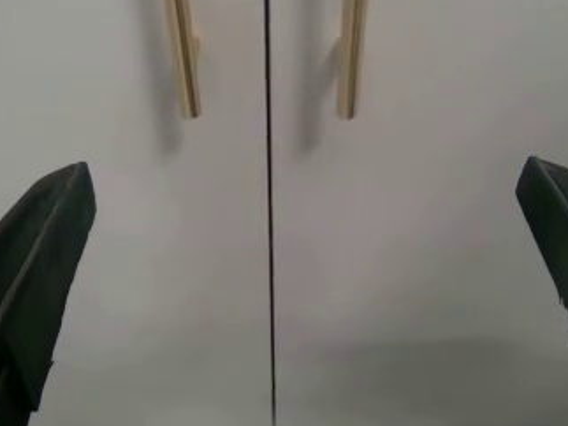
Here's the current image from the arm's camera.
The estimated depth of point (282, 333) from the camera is 46.2 cm.
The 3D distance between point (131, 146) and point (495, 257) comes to 25.7 cm.
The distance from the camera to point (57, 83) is 28.3 cm.
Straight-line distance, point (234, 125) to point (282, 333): 21.3 cm.
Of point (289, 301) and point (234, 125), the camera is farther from point (289, 301).
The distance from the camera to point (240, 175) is 33.4 cm.
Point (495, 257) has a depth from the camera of 40.0 cm.
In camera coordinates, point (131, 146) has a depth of 31.5 cm.
